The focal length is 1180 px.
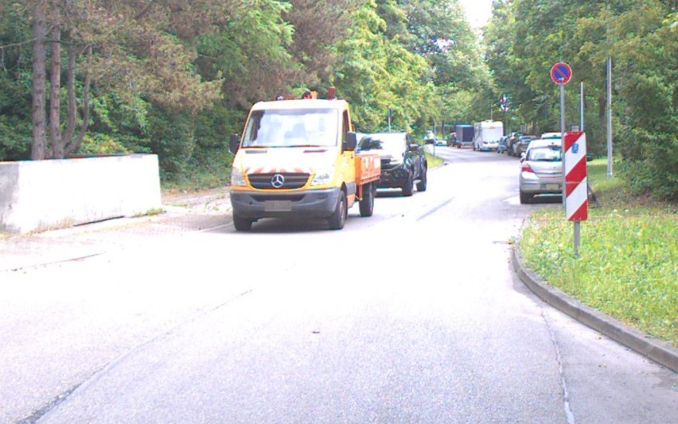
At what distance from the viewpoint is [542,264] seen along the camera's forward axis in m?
12.9

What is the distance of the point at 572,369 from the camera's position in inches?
314

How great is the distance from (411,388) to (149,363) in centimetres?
203

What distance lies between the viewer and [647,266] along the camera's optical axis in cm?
1255

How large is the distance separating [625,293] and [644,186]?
15.1 meters

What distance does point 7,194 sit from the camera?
17.7m

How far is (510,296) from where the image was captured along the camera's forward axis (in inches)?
473

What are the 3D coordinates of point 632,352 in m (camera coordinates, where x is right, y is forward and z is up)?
(2.15, 8.54, -0.99)

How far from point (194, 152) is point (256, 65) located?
5.51 metres

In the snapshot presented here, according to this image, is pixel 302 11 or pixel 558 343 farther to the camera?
pixel 302 11

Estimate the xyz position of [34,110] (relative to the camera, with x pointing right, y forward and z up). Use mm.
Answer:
(-7228, 29043, 2330)

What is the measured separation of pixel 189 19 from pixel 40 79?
3372mm

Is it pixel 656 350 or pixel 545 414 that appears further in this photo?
pixel 656 350

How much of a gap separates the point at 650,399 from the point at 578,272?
13.1 ft

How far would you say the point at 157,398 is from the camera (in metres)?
7.37

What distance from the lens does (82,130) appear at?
99.2 ft

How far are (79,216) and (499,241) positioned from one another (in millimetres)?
6873

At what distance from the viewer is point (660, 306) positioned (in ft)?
32.1

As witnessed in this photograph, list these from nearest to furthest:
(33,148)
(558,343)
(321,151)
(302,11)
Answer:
(558,343), (321,151), (33,148), (302,11)

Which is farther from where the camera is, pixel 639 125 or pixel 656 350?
pixel 639 125

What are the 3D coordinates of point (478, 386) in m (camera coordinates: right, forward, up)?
(0.88, 7.49, -1.05)

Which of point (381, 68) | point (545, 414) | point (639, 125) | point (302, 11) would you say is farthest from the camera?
point (381, 68)

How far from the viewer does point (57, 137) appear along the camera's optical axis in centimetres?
2584
